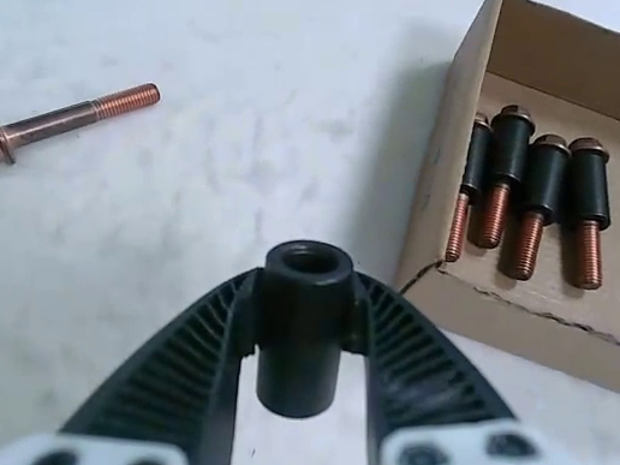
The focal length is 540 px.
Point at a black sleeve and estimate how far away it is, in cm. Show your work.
Pixel: (298, 328)
Endpoints: (308, 240), (308, 416)
Size in the image = 416 − 240 = 176 px
True size ≈ 4.2 cm
Distance from the camera = focal length × true size ÷ size in the image = 540 × 4.2 ÷ 176 = 12.9 cm
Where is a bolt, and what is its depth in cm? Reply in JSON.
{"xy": [63, 120], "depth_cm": 22.5}
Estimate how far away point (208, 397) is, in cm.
9.0
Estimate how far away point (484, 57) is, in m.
0.23
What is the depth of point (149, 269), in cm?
21.0
